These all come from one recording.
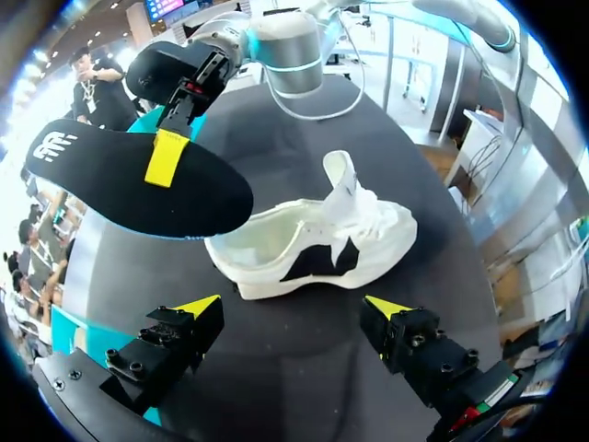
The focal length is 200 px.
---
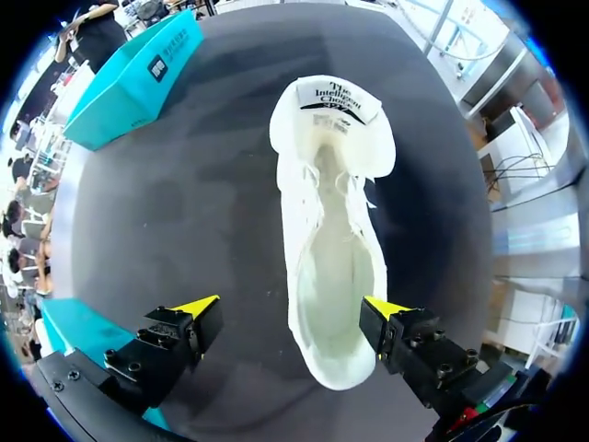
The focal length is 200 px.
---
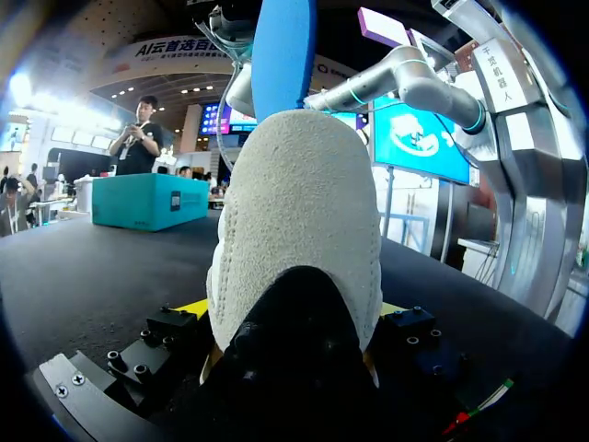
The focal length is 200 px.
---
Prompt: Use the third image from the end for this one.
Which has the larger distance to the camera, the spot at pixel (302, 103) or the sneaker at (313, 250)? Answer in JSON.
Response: {"estimate": "spot at pixel (302, 103)"}

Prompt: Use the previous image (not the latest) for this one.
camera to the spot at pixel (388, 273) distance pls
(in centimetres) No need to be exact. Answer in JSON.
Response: {"estimate_cm": 22}

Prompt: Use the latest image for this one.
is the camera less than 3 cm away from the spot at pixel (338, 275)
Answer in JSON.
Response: {"estimate": false}

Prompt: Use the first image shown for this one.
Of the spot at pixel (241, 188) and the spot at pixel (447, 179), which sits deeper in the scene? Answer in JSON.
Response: {"estimate": "spot at pixel (447, 179)"}

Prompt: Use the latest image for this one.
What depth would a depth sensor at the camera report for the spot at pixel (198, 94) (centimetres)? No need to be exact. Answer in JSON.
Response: {"estimate_cm": 562}

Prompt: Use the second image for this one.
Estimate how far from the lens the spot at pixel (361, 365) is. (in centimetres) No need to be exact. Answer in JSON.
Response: {"estimate_cm": 11}

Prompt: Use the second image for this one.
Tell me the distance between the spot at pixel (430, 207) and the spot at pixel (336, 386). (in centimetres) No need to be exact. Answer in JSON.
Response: {"estimate_cm": 25}

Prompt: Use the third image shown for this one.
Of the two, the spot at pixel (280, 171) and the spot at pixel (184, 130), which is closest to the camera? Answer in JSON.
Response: {"estimate": "spot at pixel (280, 171)"}

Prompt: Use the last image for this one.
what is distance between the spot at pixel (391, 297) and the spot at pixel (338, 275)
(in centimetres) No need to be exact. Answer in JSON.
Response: {"estimate_cm": 17}

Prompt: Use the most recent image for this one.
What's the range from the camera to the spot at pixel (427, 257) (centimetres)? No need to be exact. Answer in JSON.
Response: {"estimate_cm": 36}

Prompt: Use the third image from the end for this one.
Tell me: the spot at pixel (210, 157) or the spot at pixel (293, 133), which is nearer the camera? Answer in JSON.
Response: {"estimate": "spot at pixel (210, 157)"}

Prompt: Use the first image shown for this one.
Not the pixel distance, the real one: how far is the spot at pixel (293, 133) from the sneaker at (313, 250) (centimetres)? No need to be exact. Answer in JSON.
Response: {"estimate_cm": 39}

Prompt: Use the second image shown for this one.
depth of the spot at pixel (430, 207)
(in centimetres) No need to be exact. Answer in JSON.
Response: {"estimate_cm": 23}

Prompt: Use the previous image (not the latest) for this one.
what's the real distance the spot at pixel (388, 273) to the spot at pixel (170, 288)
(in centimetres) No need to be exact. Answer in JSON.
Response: {"estimate_cm": 29}

